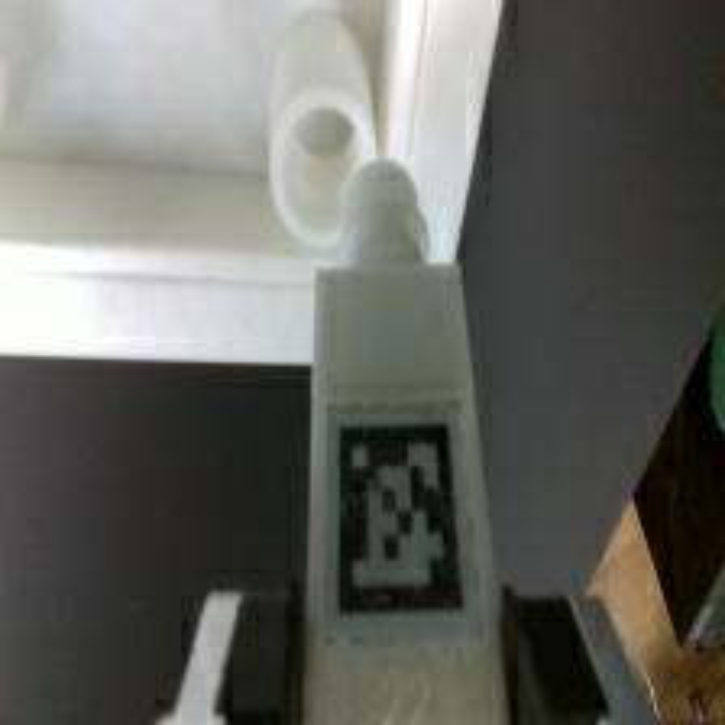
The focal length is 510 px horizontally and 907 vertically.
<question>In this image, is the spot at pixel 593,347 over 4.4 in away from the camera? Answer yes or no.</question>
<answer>yes</answer>
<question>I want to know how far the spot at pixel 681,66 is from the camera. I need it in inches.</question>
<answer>7.3</answer>
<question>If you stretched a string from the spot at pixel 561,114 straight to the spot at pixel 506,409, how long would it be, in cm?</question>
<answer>9.0</answer>
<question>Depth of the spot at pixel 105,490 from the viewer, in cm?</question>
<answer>24.4</answer>
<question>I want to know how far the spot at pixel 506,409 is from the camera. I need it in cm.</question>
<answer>25.1</answer>
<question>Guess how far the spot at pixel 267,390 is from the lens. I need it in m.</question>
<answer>0.230</answer>
